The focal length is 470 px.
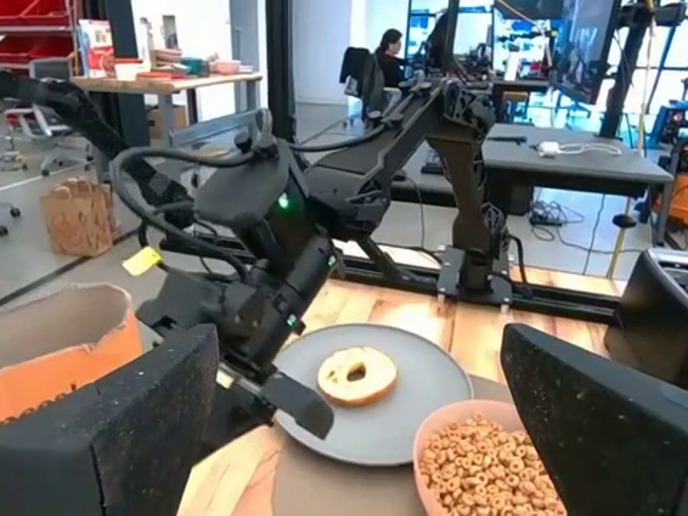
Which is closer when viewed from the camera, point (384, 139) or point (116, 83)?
point (384, 139)

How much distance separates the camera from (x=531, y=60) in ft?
12.41

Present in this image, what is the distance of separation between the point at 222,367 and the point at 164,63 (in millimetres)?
3146

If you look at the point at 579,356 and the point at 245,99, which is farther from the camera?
the point at 245,99

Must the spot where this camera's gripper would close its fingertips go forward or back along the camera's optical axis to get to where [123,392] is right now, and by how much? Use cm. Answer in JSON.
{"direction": "back", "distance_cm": 4.1}

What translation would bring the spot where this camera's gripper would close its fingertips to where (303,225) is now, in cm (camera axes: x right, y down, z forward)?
(-3.6, -4.4, 23.9)

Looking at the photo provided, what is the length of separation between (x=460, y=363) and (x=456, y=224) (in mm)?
221

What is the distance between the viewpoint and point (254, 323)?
322 mm

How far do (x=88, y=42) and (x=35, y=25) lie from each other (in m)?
1.75

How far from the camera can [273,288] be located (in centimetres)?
34.0

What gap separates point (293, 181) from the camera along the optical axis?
0.34m

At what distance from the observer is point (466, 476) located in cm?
44.2

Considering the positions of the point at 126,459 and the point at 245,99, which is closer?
the point at 126,459

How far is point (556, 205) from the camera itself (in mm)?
3650

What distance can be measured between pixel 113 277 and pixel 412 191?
1938 mm

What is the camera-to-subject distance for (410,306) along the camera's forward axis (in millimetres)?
811

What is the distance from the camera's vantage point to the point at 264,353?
0.34 metres

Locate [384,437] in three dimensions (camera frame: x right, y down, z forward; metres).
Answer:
(0.046, 0.207, 0.534)

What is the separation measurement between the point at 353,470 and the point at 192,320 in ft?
0.95

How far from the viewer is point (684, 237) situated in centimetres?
349.2

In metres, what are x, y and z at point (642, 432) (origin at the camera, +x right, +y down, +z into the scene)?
(0.044, 0.025, 0.069)

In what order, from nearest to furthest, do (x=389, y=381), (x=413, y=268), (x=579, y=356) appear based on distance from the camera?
(x=579, y=356)
(x=389, y=381)
(x=413, y=268)

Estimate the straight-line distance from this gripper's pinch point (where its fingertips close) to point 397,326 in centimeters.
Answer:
65.5

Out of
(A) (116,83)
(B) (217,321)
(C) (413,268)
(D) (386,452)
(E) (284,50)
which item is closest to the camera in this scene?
(B) (217,321)

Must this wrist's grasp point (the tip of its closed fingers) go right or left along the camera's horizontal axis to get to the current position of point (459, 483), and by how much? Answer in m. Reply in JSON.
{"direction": "right", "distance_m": 0.102}

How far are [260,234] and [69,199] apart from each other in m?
2.75

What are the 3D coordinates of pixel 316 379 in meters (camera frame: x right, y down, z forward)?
(-0.038, 0.161, 0.615)
